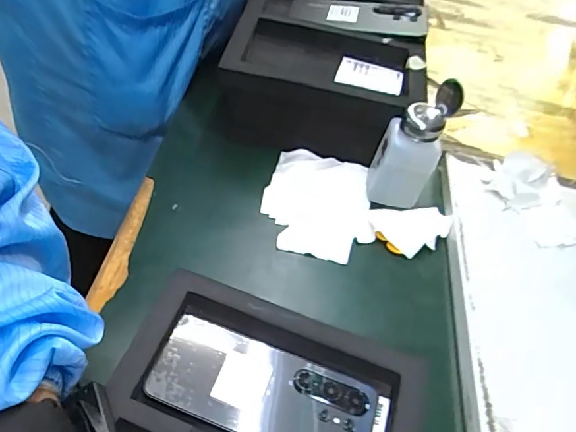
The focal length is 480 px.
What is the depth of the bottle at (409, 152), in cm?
49.1
